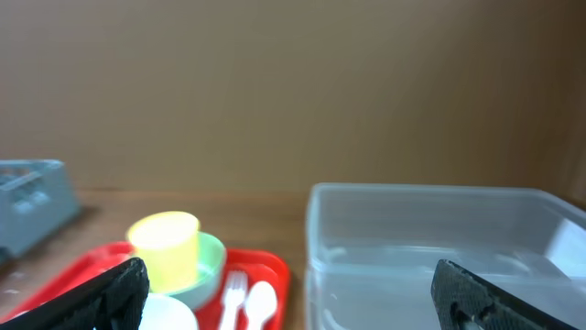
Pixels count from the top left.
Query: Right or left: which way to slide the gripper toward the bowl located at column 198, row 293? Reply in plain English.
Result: From what I can see, left.
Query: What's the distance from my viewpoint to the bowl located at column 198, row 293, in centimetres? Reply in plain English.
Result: Roughly 33.3 centimeters.
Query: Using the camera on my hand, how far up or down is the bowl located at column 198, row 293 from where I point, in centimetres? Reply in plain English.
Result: Nudge it 20.0 centimeters down.
